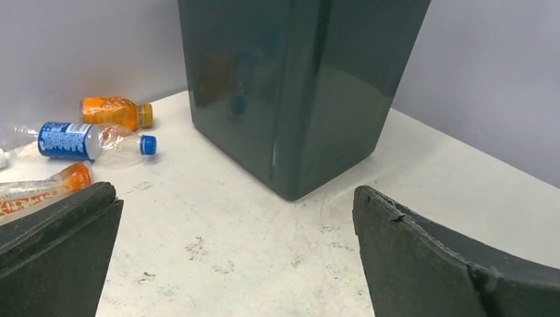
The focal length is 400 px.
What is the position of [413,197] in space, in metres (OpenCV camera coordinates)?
(0.199, 0.058, 0.621)

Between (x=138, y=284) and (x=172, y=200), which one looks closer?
(x=138, y=284)

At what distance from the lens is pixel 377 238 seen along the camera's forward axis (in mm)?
124

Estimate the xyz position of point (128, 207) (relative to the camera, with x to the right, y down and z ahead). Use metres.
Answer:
(-0.211, 0.068, 0.544)

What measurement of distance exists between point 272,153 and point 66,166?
1.060 feet

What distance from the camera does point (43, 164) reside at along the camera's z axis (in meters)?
0.59

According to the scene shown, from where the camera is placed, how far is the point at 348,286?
1.586ft

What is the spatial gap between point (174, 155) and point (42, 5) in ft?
0.96

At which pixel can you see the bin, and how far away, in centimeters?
[302,57], 43.0 centimeters

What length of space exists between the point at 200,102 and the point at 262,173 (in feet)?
0.53

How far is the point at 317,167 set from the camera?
1.865 ft

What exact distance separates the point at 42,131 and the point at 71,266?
0.56 metres

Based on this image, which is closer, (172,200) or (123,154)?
(172,200)

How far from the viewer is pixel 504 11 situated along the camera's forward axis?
2.221 ft

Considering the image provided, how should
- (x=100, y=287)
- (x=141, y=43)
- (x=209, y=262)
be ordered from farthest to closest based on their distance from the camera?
1. (x=141, y=43)
2. (x=209, y=262)
3. (x=100, y=287)

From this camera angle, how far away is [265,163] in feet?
1.86

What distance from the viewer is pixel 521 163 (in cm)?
75.2

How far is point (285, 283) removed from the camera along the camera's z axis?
476mm
